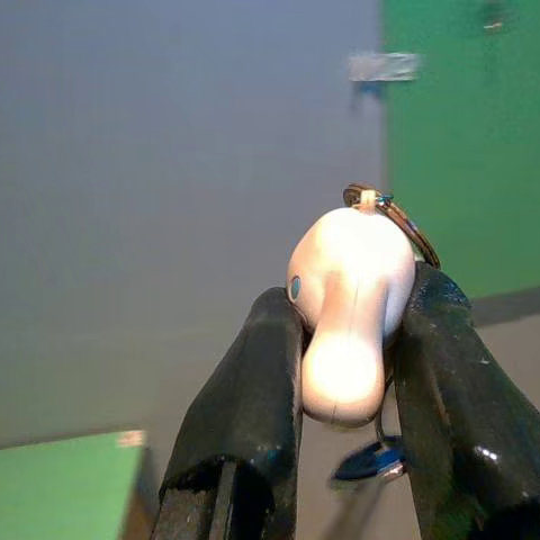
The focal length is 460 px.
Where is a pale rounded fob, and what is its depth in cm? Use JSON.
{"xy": [352, 267], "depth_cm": 7.9}
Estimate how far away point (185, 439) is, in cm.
6.3
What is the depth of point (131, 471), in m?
0.531
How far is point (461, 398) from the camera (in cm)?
6.1
